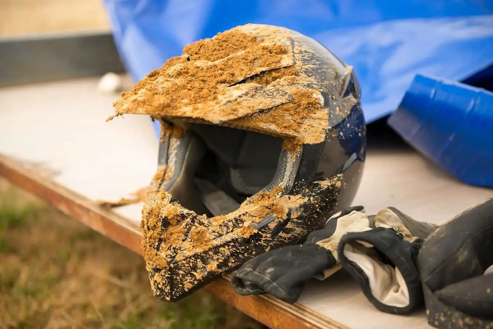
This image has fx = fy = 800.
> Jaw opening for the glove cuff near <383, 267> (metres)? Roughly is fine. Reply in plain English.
0.10 m, roughly.
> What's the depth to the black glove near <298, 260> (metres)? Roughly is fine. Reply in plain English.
Approximately 0.82 m.
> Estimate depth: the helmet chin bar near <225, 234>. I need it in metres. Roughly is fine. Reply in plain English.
The camera is 0.84 m from the helmet chin bar near <225, 234>.
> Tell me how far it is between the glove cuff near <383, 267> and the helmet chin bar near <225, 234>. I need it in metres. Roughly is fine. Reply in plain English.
Around 0.17 m, point to point.
